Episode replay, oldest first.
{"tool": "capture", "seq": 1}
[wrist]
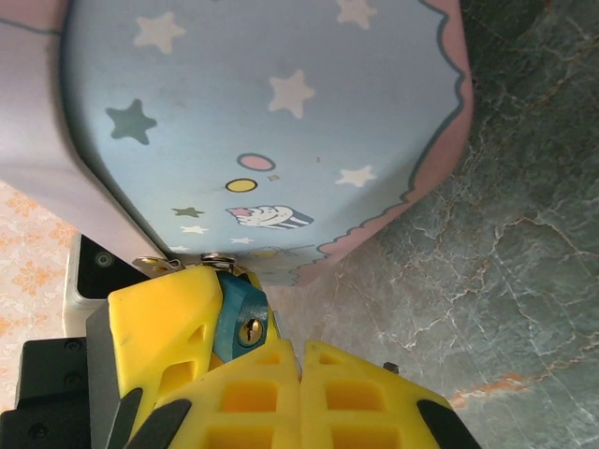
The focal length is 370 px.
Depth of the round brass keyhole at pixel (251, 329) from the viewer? 4.4 inches
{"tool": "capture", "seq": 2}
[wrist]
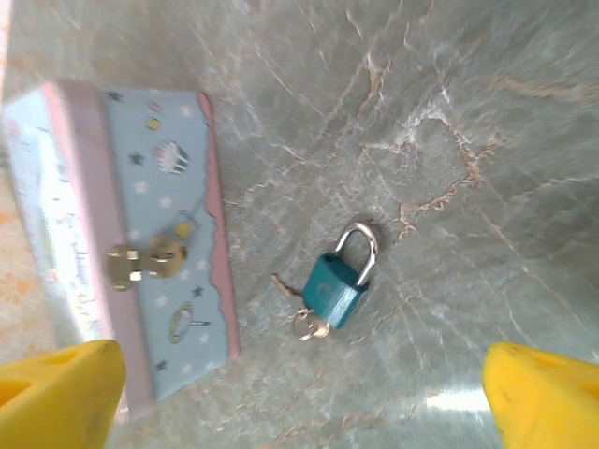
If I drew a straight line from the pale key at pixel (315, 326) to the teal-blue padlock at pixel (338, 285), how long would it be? 1.6 inches
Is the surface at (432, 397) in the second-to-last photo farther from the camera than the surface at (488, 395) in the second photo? nope
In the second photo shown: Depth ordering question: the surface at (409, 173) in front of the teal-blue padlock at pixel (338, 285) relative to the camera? yep
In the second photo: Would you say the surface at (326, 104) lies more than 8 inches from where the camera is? nope
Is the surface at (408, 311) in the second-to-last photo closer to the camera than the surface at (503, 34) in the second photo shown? nope
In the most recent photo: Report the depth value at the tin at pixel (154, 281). 7.5 inches
